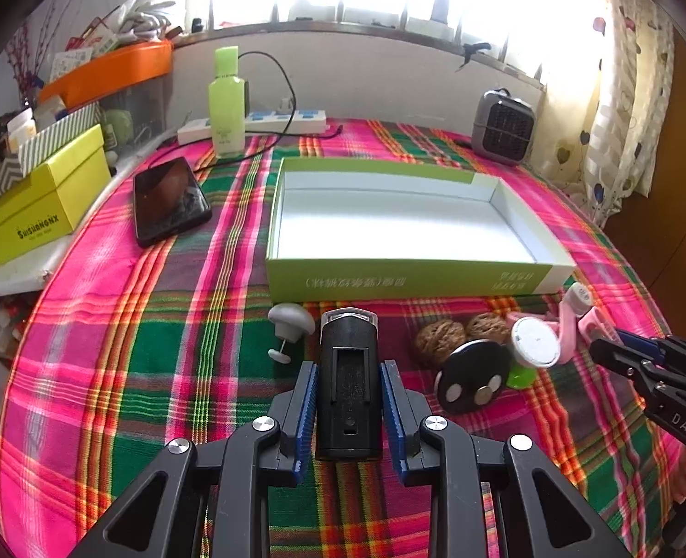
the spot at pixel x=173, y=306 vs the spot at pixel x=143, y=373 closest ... the spot at pixel x=143, y=373
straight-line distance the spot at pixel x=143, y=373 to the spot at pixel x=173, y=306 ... 5cm
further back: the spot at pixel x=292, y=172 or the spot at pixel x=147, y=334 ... the spot at pixel x=292, y=172
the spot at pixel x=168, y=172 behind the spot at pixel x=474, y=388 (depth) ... 15cm
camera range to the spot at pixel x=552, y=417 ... 13cm
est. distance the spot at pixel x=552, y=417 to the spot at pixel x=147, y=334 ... 26cm
